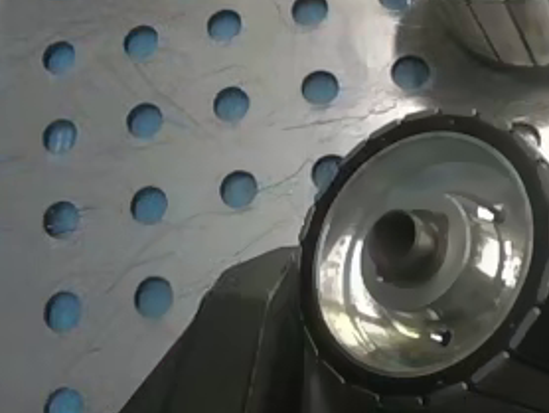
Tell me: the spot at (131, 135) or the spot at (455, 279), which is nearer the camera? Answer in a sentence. The spot at (455, 279) is closer.
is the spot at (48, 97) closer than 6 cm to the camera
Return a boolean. False
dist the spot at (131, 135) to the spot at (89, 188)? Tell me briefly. Estimated: 1.1 cm.
